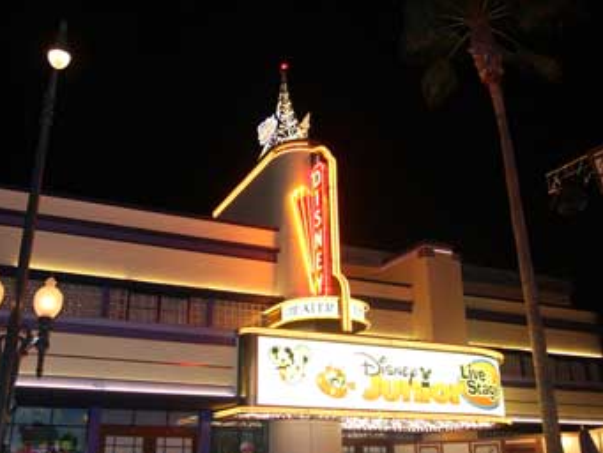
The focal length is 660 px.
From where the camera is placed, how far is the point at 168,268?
19431 mm

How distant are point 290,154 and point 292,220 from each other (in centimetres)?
207

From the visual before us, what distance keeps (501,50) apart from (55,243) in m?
13.1

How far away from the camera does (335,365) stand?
16.6 meters

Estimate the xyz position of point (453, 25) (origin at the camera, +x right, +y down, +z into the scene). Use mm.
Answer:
(4096, -5437, 18009)

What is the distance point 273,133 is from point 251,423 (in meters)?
9.46

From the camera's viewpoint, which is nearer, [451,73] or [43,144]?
[43,144]

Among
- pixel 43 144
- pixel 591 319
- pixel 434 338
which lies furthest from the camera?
pixel 591 319

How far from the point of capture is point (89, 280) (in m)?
18.3

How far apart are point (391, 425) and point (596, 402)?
35.1ft

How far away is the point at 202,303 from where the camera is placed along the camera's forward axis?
1981 cm

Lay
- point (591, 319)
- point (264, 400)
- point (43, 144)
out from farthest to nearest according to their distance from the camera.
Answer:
point (591, 319)
point (264, 400)
point (43, 144)

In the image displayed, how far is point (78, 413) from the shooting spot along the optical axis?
1776 cm

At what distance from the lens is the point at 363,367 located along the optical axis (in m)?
16.9

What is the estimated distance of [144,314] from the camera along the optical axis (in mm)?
18839

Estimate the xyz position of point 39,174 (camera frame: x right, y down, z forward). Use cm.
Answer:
(-421, -84, 1036)

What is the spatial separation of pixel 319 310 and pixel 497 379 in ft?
18.0

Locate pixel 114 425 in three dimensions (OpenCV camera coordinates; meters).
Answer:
(-5.16, 5.46, 17.91)

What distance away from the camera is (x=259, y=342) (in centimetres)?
1615

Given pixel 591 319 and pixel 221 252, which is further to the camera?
pixel 591 319

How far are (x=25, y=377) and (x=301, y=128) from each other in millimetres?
11315
